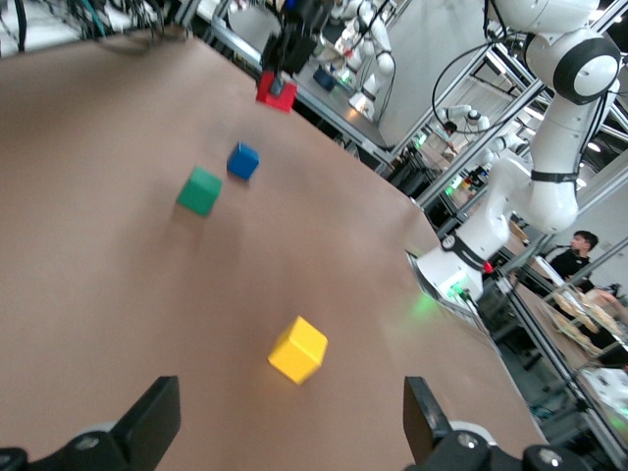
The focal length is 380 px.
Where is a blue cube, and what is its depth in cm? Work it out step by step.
Position in the image: (243, 161)
Opposite edges: (235, 177), (250, 147)
Apparent size = √((250 - 235)² + (177 - 147)²) = 34 px
Real size ≈ 6.9 cm
Depth = focal length · real size / apparent size = 380 · 6.9 / 34 = 77.1 cm
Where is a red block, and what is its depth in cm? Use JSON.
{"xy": [287, 99], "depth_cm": 73.2}
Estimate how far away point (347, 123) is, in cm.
220.9
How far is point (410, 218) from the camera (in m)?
1.458
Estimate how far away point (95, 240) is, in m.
0.437
